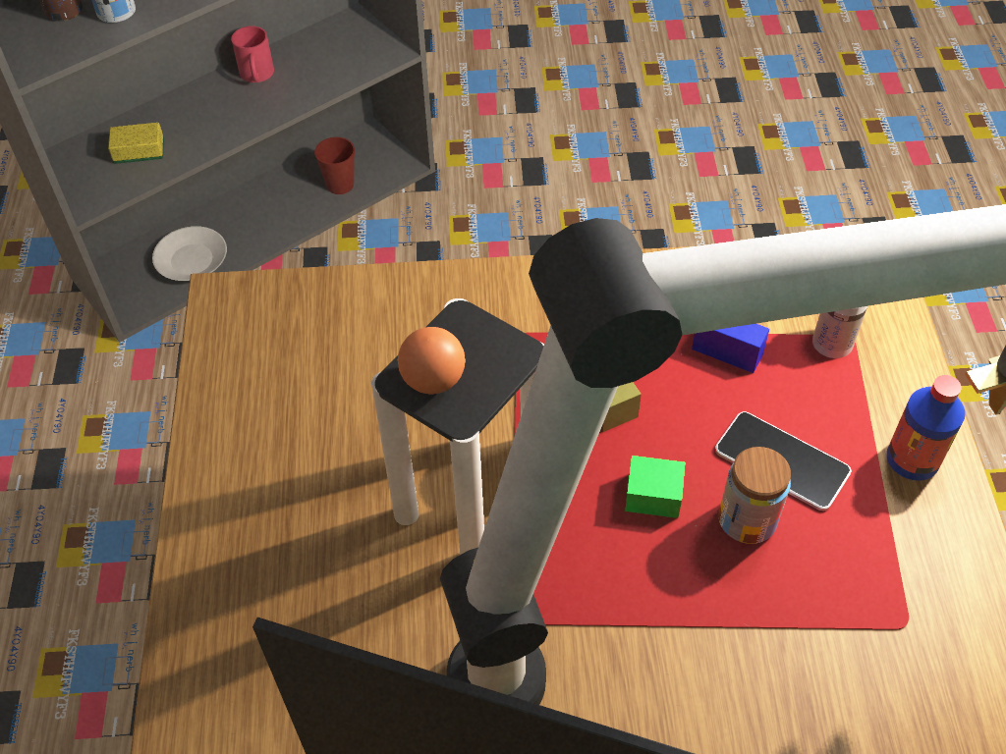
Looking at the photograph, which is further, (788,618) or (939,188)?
(939,188)

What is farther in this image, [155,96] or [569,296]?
[155,96]

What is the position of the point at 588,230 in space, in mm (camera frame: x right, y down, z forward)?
(59, -101, 837)

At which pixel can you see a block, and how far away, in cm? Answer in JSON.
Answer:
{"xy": [734, 345], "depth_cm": 153.5}

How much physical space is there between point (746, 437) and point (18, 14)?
4.752ft

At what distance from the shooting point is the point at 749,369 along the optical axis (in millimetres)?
1557

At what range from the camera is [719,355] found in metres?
1.56

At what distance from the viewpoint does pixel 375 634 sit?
4.439ft

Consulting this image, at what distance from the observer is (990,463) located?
7.433ft

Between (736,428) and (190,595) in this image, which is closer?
(190,595)

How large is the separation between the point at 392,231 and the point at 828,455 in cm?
139.7

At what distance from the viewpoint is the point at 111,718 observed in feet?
6.55

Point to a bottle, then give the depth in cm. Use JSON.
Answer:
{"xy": [926, 429], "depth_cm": 138.3}

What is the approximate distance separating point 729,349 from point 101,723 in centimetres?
121.1

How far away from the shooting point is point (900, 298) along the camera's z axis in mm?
904

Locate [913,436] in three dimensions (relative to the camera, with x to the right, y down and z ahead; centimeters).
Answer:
(47.6, 6.9, 140.6)

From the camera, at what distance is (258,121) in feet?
7.79

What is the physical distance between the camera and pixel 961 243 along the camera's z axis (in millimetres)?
897

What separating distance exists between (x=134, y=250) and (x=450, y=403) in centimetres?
160.6
